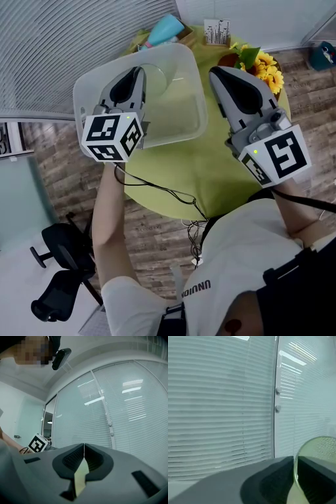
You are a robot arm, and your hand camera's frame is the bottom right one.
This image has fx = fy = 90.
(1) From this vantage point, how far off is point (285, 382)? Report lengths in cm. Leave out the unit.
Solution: 48.7
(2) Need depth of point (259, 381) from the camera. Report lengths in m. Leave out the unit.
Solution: 0.442
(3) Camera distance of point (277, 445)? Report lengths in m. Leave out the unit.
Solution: 0.488
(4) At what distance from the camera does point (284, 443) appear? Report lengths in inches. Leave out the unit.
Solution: 21.2
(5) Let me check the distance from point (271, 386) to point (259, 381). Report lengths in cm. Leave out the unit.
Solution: 6.8
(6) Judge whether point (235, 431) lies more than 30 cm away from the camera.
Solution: Yes.
